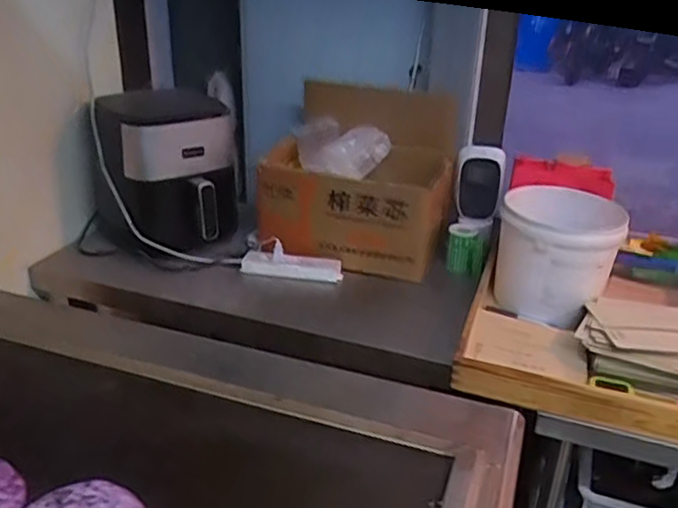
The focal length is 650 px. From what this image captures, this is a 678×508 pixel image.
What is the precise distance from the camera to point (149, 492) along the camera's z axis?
0.620 m

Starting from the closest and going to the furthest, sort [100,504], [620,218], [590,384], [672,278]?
[100,504]
[590,384]
[620,218]
[672,278]

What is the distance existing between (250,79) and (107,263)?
24.17 inches

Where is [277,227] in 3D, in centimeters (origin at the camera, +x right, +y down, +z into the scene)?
(-12.9, -5.5, 136.3)

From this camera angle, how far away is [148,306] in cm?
130.3

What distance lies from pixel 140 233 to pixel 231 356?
1.888 feet

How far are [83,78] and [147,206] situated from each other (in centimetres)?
30.0

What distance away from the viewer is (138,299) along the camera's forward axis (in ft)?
4.247

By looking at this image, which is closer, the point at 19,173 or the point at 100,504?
the point at 100,504

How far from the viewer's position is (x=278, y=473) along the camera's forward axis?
63.7 cm

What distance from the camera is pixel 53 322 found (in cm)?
91.3

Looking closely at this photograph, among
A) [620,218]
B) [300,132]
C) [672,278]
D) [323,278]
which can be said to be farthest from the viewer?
[300,132]

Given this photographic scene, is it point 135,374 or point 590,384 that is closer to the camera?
point 135,374

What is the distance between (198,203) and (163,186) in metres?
0.075

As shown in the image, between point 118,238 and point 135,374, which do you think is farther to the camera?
point 118,238

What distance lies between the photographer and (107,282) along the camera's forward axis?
132.8cm

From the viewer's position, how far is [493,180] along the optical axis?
52.78 inches

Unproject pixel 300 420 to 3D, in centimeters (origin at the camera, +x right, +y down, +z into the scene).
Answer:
(-4.3, 18.4, 72.1)

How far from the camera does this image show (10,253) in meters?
1.295

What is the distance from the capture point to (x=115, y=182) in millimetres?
1303

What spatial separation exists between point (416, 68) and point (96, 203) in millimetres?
750

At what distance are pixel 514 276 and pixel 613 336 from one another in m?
0.194

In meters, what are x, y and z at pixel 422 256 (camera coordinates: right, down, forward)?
(0.163, 0.005, 1.267)
